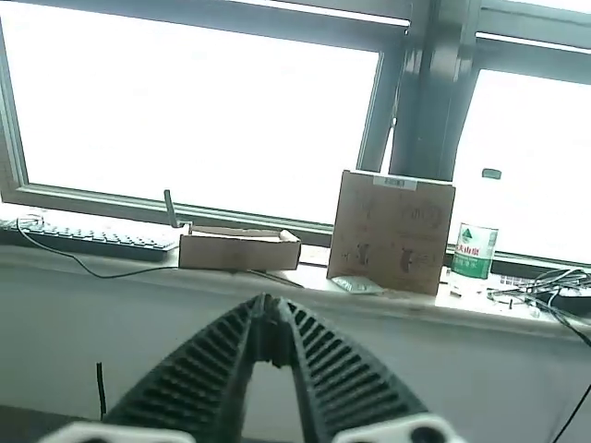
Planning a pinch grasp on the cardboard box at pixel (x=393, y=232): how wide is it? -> 173 mm
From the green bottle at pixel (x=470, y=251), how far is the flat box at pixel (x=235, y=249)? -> 413 mm
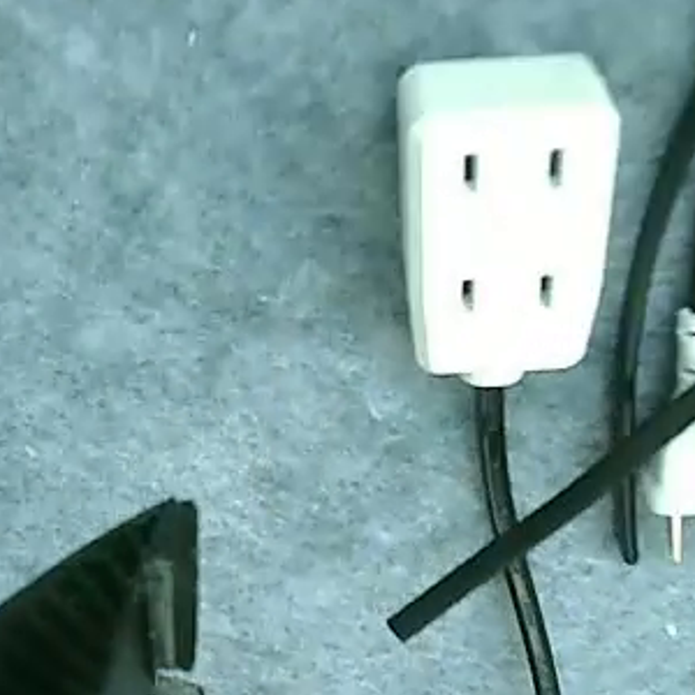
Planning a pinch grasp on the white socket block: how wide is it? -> 31 mm
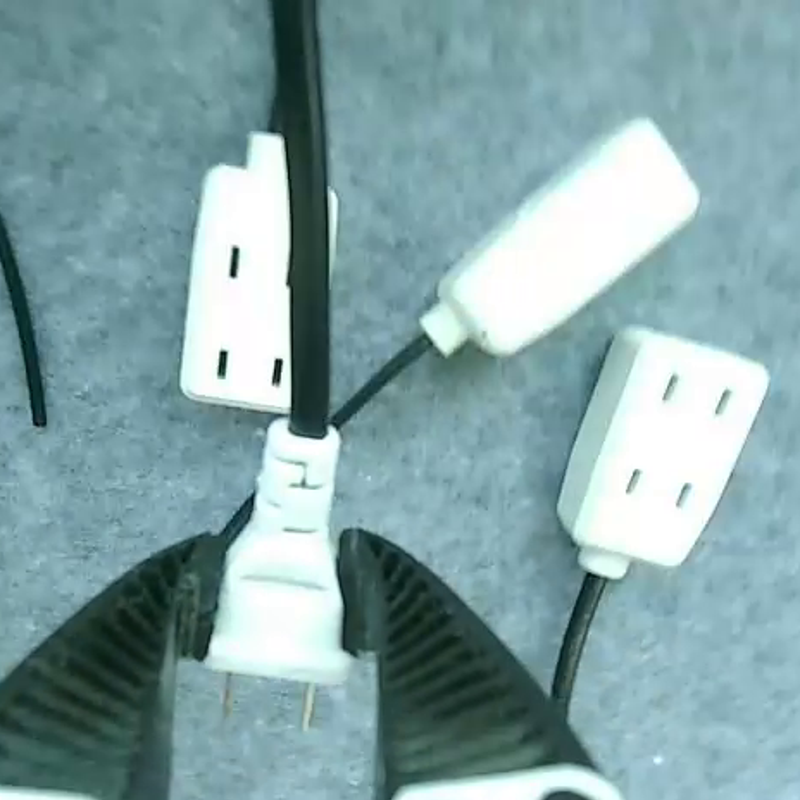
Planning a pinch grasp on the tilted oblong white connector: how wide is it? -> 24 mm
